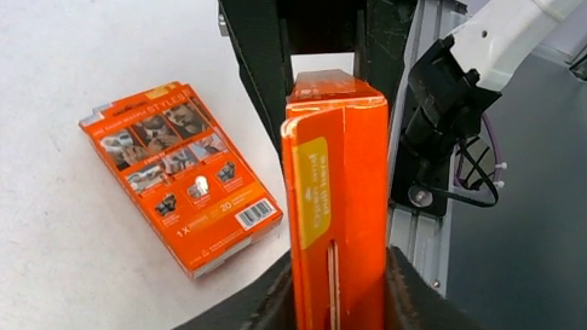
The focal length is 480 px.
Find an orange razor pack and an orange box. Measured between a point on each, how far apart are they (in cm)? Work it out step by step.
Orange razor pack: at (335, 127), depth: about 10.7 cm
Orange box: at (163, 145), depth: about 44.8 cm
Offset in the image plane: about 18.6 cm
Depth offset = 44.8 - 10.7 = 34.1 cm
Total distance = sqrt(offset in the image plane^2 + depth offset^2) = sqrt(18.6^2 + 34.1^2) = 38.8 cm
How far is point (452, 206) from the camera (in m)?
0.569
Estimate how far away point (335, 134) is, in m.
0.108
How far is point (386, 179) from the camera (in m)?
0.118
